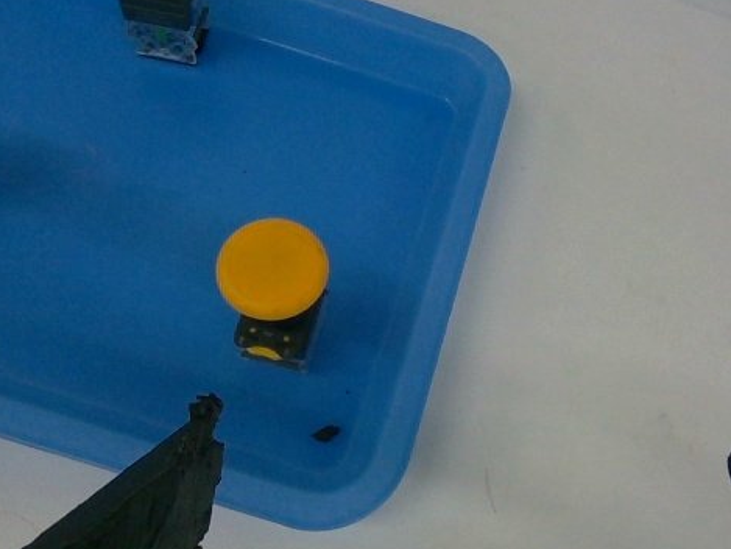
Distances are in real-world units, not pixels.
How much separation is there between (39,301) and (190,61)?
146 millimetres

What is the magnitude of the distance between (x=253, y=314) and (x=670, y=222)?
24.0 centimetres

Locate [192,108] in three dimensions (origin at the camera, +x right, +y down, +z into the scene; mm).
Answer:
(-89, -86, 334)

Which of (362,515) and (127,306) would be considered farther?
(127,306)

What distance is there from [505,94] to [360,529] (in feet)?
0.724

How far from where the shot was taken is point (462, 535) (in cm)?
25.2

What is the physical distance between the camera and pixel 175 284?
0.290 meters

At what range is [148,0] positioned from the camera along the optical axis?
0.309m

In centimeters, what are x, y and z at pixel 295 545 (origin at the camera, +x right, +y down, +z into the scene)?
(-2.8, 10.8, 24.7)

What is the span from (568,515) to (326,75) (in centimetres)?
25.7

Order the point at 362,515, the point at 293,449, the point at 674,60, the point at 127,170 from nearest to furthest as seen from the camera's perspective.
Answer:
the point at 362,515 < the point at 293,449 < the point at 127,170 < the point at 674,60

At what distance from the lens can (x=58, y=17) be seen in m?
0.351

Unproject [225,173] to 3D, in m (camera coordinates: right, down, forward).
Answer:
(-0.069, -0.050, 0.318)

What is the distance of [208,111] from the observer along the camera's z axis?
1.094 feet

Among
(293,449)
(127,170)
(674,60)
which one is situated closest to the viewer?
(293,449)

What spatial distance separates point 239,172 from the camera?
319mm

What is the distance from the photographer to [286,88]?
1.129 ft

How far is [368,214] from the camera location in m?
0.315

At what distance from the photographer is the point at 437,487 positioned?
0.260m

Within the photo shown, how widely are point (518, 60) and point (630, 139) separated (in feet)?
0.268

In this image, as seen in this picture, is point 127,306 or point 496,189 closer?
point 127,306

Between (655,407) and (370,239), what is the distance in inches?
6.27
